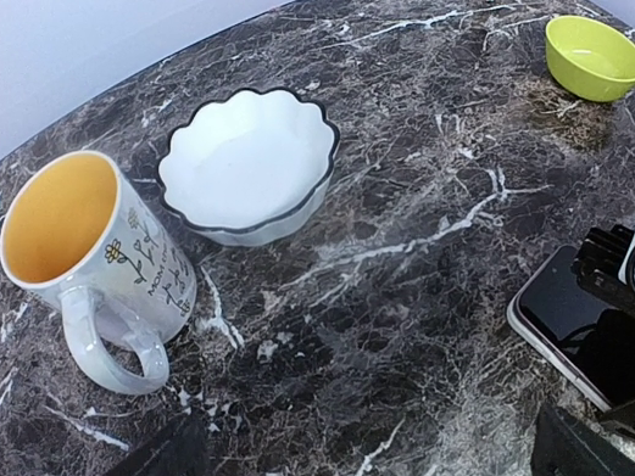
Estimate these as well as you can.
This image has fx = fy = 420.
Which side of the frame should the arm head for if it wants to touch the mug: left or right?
left

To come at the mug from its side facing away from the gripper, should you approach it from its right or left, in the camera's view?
left

